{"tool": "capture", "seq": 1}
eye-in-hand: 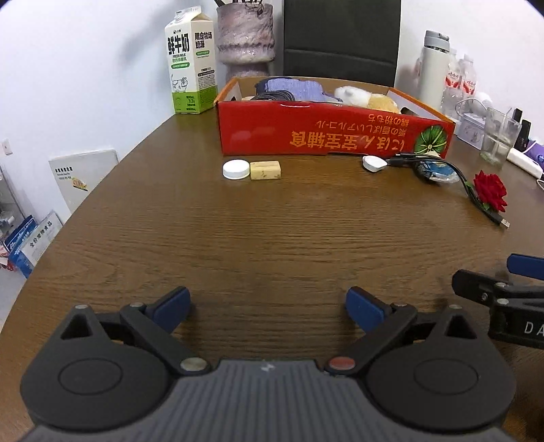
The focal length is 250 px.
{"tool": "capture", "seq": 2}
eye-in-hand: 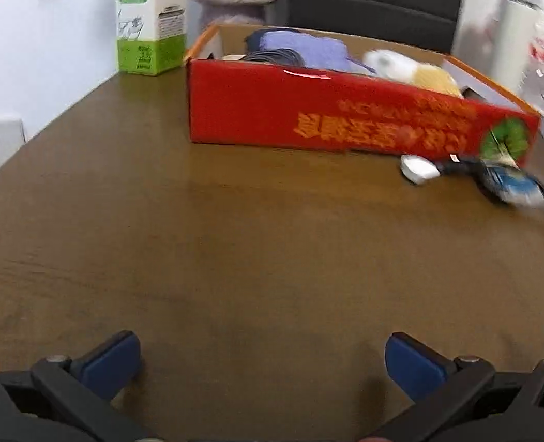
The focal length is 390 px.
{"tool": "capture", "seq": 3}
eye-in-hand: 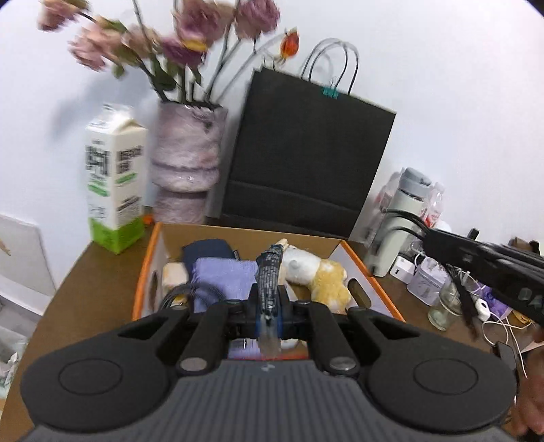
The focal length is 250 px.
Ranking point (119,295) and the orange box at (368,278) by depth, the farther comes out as the orange box at (368,278).
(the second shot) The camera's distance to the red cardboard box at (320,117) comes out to 0.293 m.
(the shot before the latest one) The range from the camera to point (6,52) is 0.625 m.
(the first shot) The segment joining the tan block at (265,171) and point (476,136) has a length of 0.498 m.
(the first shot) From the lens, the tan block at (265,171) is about 0.255 m away.
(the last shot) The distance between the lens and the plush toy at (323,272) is 0.378 m.
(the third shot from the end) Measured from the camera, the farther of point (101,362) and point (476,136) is point (476,136).
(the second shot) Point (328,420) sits 0.135 m from the camera.
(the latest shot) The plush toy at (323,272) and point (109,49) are 0.431 m apart.
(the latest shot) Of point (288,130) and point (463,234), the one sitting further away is point (463,234).
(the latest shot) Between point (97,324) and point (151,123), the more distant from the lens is point (151,123).
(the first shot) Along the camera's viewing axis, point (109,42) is 0.487 m out.
